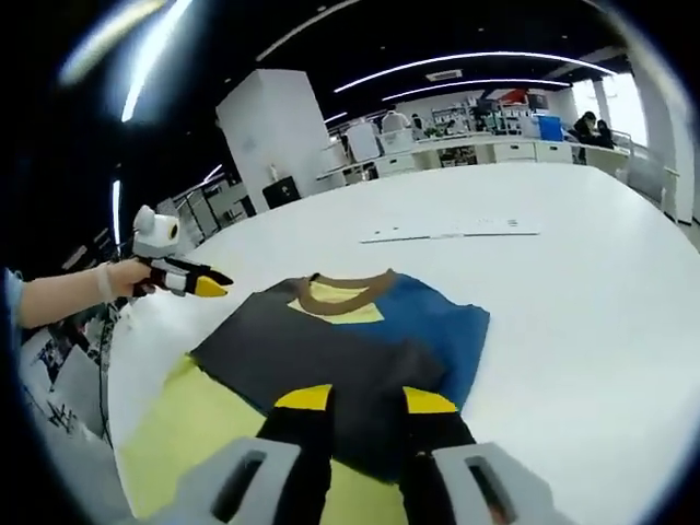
- The point at column 188, row 195 is how far from the camera?
- Around 162.5 inches.
- How do the point at column 514, row 257 and the point at column 398, row 123 compare, which is closer to the camera?
- The point at column 514, row 257, it seems.
- Does the camera see the point at column 442, row 439 at a greater distance than the point at column 508, row 294? (Y/N)
- N
- Length of the straight line joining the point at column 514, row 257 and the point at column 304, row 163?
- approx 112.1 inches
- Find the distance between the point at column 304, row 163 and the camera.
- It's about 99.3 inches away.
- Report the point-to-point distance between the point at column 508, row 294 and the point at column 398, row 123.
- 175.0 inches or so.
- Between the point at column 188, row 195 and the point at column 527, row 243, how far is it?
- Just about 246.5 inches.
